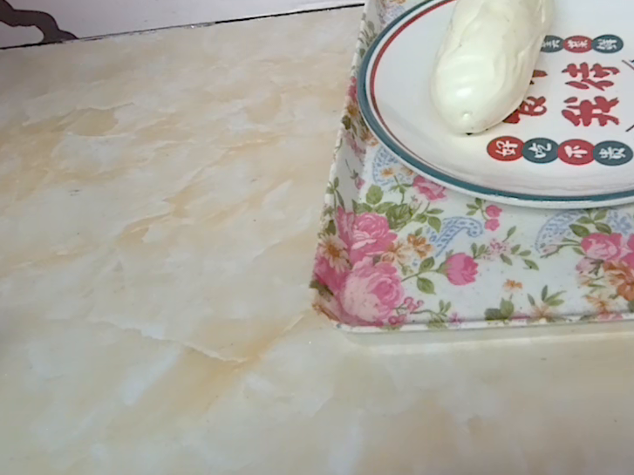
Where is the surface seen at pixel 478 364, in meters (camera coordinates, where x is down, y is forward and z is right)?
(0.044, 0.211, 0.060)

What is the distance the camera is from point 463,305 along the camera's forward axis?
0.225m

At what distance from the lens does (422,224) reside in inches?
10.19

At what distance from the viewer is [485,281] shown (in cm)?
23.0

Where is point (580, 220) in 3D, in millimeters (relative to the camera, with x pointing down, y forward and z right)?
(-7, 237, 114)

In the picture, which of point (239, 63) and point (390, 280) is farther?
point (239, 63)

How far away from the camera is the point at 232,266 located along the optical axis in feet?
0.902

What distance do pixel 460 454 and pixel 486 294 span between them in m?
0.060

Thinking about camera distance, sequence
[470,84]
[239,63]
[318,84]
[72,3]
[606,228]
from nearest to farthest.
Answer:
[606,228] < [470,84] < [318,84] < [239,63] < [72,3]

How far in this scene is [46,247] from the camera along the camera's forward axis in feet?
1.023

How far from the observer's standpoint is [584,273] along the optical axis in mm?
219

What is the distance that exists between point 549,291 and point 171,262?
167mm

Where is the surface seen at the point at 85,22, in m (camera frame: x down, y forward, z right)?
(-0.156, 0.502, -0.170)

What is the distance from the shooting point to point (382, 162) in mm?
295

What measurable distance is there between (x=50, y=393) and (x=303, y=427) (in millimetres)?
100

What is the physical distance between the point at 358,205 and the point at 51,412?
0.451ft

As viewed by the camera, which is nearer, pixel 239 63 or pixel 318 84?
pixel 318 84

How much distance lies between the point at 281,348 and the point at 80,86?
0.253 meters

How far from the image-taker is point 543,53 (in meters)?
0.317

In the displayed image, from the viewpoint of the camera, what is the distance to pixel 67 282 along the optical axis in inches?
11.50

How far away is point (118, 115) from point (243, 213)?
0.426 ft

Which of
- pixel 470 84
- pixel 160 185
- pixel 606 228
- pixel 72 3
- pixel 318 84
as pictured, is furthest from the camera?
pixel 72 3

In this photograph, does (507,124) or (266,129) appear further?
(266,129)
